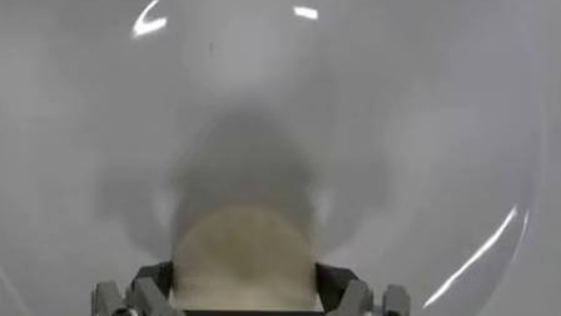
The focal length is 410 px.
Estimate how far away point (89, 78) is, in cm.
23.9
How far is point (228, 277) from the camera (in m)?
0.229
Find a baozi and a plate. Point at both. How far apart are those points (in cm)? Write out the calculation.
Baozi: at (241, 253), depth ≈ 23.4 cm
Plate: at (70, 131), depth ≈ 23.6 cm
Difference in the image plane ≈ 12.0 cm
Depth difference = 23.6 - 23.4 = 0.2 cm
Distance = √(difference in the image plane² + depth difference²) = √(12.0² + 0.2²) = 12.0 cm
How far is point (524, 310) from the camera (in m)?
0.250
